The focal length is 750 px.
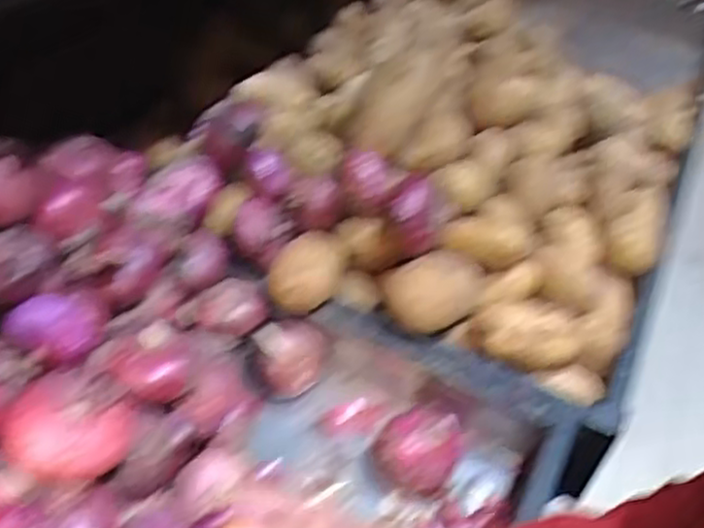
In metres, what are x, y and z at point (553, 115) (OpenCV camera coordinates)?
(0.297, -0.218, 1.133)

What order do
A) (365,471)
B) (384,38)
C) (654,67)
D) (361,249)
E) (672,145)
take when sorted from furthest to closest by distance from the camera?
(654,67) > (384,38) > (672,145) > (361,249) > (365,471)

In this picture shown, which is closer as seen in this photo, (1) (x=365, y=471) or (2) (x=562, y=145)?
(1) (x=365, y=471)

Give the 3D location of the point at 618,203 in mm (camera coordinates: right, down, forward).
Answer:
(341, -78, 990)

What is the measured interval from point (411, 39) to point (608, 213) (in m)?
0.574

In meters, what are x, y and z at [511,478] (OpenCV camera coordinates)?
(0.160, 0.216, 0.768)

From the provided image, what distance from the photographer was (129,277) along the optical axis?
724 mm

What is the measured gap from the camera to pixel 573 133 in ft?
3.752

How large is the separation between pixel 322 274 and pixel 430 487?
0.795 feet

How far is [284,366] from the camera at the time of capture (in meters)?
0.785

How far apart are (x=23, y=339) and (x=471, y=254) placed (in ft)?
1.505

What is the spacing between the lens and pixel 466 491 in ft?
2.476

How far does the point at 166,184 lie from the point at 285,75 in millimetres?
387

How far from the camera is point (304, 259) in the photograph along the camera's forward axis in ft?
2.612

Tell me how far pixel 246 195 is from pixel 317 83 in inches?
16.25

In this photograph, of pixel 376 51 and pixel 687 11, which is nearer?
pixel 376 51

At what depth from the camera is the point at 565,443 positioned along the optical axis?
746 millimetres

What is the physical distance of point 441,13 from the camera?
5.071 ft

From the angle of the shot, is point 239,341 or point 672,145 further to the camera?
point 672,145

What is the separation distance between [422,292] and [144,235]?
291 mm

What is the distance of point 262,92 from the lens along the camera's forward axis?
105.8 centimetres

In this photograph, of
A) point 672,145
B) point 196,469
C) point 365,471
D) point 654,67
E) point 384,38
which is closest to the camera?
point 196,469

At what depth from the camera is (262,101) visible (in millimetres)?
1035
